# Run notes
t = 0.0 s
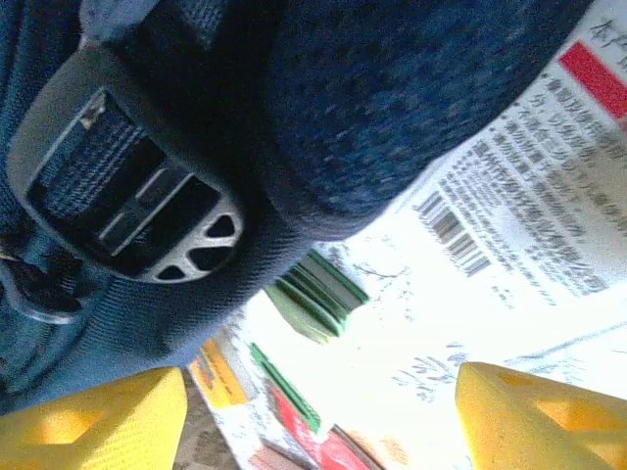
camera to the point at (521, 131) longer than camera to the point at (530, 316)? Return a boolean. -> False
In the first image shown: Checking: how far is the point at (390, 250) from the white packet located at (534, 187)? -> Around 7.7 centimeters, point to point.
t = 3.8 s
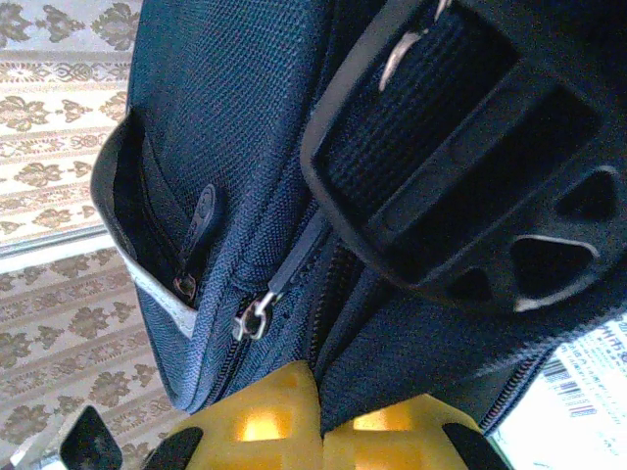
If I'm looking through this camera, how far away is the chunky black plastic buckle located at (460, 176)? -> Its depth is about 5.5 centimeters.
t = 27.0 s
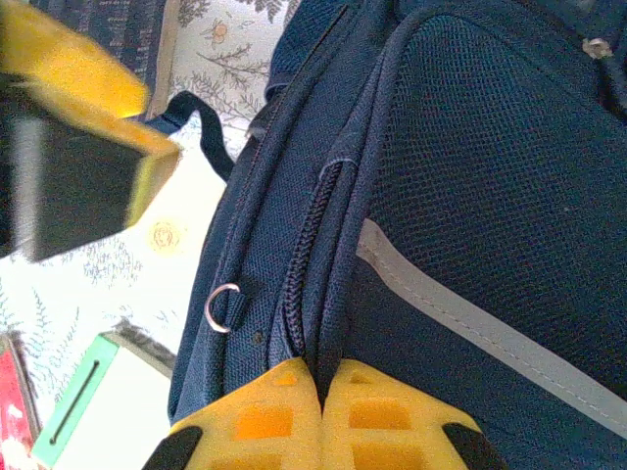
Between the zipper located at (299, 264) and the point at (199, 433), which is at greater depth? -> The zipper located at (299, 264), it's more distant.
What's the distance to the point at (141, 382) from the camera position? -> 26.2 centimeters.
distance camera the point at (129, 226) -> 14.9 centimeters from the camera.
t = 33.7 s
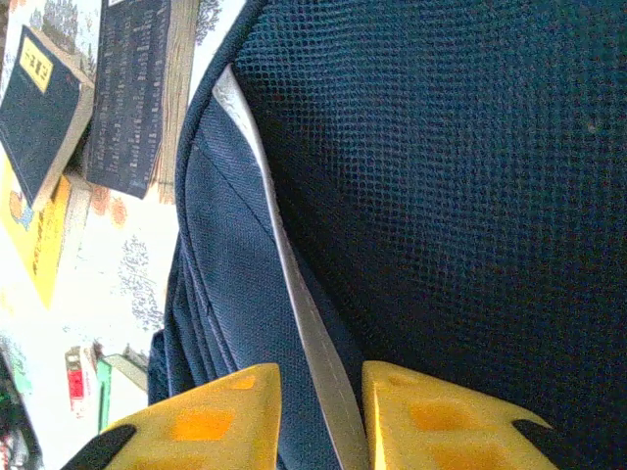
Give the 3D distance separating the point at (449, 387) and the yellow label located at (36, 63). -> Roughly 48.7 centimeters.
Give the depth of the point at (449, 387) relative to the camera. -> Roughly 7.5 centimeters from the viewpoint.
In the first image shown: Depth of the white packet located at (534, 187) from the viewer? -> Depth: 10.8 centimeters.
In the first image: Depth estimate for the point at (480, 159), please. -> It's 11.9 centimeters away.
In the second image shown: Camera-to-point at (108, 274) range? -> 83.5 centimeters or so.
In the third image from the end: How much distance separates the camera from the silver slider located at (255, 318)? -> It's about 9.7 centimeters away.
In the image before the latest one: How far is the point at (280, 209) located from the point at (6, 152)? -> 8.0 centimeters
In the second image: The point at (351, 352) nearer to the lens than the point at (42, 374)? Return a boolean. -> True
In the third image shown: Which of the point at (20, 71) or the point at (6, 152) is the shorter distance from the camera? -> The nearer one is the point at (6, 152).
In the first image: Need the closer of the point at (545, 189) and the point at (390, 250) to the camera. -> The point at (545, 189), by the look of it.
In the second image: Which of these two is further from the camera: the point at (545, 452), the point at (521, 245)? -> The point at (545, 452) lies farther out.
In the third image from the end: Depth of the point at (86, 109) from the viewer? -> Looks like 57.6 centimeters.
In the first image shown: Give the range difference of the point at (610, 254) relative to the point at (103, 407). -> The point at (610, 254) is 2.9 centimeters farther back.
